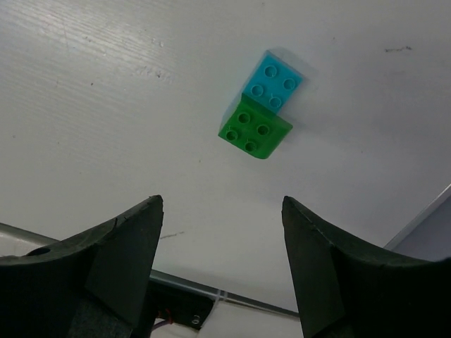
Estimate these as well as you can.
am i left of the cyan brick at (275, 79)
Yes.
How far is the green brick at (255, 132) from the end effector fingertips? Report lengths in m. Number only.
0.072
Would the gripper still be short of the cyan brick at (275, 79) after advancing 0.04 m in the direction it points?
Yes.
